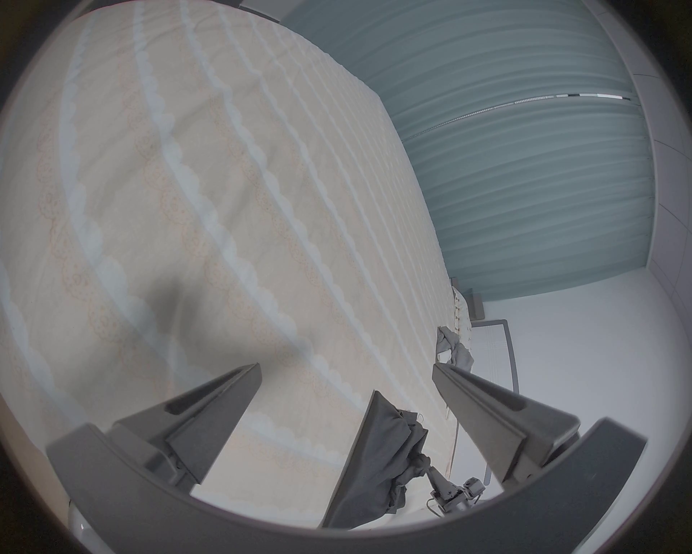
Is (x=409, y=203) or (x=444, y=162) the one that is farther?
(x=444, y=162)

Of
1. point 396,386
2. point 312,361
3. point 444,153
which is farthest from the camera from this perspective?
point 444,153

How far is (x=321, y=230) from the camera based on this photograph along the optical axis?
214 millimetres

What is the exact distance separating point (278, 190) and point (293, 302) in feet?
0.366

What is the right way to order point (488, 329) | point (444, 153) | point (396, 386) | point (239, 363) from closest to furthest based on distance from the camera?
point (239, 363)
point (396, 386)
point (444, 153)
point (488, 329)

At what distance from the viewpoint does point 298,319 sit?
0.168 m

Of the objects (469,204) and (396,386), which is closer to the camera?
(396,386)

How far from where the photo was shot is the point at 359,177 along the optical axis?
325 mm

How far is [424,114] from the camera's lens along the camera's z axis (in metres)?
0.980

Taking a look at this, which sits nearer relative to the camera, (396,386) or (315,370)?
(315,370)

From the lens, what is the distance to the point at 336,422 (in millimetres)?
177

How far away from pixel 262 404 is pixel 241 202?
0.533 feet

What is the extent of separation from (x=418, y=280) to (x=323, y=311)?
1.339ft

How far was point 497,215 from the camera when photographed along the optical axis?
3.847 feet

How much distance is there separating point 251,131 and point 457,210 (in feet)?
5.140

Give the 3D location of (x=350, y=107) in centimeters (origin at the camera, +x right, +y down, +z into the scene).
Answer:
(1.5, -45.2, 38.9)

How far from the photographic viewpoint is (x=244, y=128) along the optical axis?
0.139 m

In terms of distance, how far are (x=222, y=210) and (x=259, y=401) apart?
0.489ft

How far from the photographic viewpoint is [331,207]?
23.8 centimetres

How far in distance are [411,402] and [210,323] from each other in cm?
42.9

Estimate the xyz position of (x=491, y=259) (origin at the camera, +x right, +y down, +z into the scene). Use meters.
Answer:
(1.304, -0.159, 1.399)

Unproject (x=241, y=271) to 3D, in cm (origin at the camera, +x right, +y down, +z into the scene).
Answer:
(-7.9, -0.5, 13.0)

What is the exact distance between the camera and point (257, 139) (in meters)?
0.152
